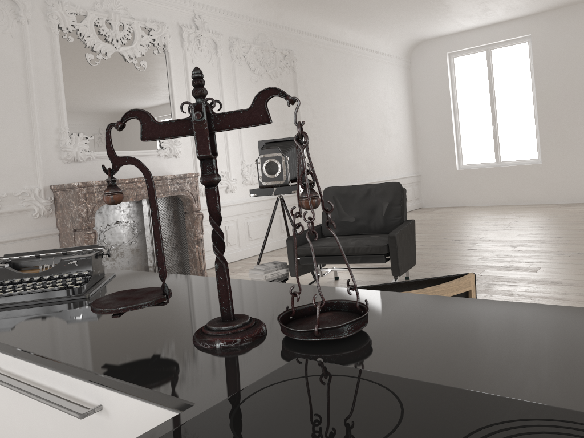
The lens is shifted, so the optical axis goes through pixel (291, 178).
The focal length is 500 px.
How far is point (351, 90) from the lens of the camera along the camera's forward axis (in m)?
9.62

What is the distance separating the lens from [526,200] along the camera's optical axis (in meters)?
10.5

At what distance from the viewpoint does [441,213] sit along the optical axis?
10376 millimetres

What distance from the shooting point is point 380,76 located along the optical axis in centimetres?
1059

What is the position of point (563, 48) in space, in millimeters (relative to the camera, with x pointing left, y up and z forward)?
(-5297, 2549, 9848)

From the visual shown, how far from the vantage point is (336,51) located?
365 inches

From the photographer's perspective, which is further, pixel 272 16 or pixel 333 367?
pixel 272 16

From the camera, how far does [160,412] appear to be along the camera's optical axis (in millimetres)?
686

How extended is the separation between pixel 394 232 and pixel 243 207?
3.32 m

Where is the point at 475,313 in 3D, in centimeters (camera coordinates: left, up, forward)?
(-33, -24, 90)

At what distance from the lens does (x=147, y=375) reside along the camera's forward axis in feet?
2.47

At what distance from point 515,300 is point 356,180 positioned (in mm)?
5720

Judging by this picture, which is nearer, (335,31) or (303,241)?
(303,241)

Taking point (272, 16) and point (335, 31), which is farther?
point (335, 31)

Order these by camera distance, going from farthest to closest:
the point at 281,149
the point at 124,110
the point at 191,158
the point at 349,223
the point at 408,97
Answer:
the point at 408,97 → the point at 191,158 → the point at 124,110 → the point at 281,149 → the point at 349,223

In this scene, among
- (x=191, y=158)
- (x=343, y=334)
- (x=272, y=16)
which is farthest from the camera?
(x=272, y=16)

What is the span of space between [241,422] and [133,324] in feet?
1.76

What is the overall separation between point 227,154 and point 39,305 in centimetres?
563

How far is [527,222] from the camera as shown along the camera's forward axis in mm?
7965

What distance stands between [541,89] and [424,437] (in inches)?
433

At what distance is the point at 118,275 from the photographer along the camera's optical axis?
1.61m

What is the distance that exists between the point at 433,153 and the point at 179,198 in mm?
7359

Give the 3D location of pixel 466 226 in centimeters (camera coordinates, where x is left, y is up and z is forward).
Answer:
(-282, -77, 816)
